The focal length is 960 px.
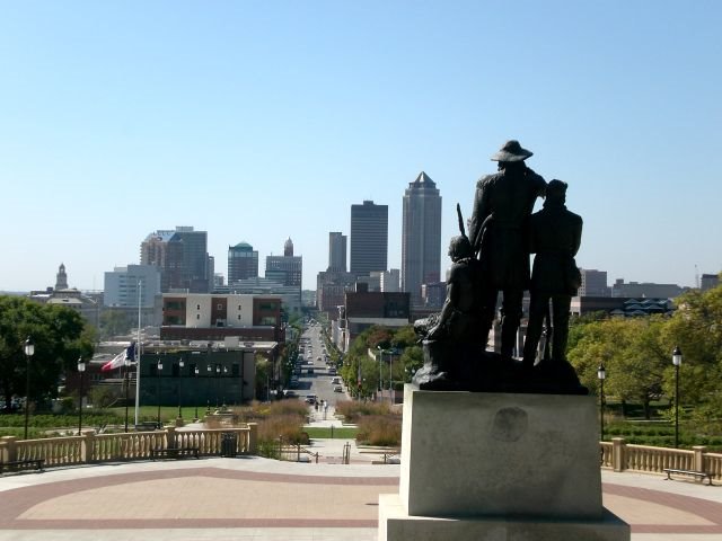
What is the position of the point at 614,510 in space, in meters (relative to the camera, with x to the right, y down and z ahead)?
(6.09, 5.76, 22.97)

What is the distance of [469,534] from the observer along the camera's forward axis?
13484 millimetres

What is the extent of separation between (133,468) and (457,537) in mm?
18098

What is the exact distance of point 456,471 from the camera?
13.9m

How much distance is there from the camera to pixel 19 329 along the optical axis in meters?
68.8

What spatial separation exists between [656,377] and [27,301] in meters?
47.6

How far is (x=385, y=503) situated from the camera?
1488 cm

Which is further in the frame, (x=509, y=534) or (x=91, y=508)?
(x=91, y=508)

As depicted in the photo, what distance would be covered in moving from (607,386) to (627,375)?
2.16 meters

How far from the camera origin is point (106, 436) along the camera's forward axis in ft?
101

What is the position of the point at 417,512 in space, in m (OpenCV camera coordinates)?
(0.82, 3.50, 13.83)

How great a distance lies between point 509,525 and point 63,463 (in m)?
20.0

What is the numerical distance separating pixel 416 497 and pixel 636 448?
17992mm

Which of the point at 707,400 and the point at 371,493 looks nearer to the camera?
the point at 371,493

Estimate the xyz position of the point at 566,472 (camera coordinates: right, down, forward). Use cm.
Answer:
(300, 295, 1392)

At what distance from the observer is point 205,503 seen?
23.2 m

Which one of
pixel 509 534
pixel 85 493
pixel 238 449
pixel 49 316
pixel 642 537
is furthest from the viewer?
pixel 49 316

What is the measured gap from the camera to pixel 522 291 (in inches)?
590

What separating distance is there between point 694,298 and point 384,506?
32740mm

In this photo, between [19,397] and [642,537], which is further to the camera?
[19,397]

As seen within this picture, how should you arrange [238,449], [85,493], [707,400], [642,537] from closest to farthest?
[642,537] < [85,493] < [238,449] < [707,400]

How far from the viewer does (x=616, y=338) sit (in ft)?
237

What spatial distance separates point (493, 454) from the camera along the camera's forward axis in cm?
1393
